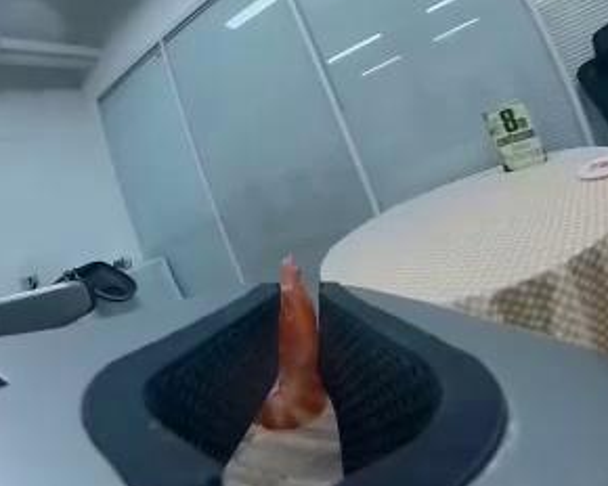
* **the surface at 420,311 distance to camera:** 9 centimetres.
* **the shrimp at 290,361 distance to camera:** 12 centimetres.
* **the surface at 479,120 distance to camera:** 128 centimetres.
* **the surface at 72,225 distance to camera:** 231 centimetres.
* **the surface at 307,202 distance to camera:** 182 centimetres.
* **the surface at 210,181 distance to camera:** 208 centimetres.
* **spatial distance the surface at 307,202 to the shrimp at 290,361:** 172 centimetres.
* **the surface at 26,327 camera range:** 17 centimetres.
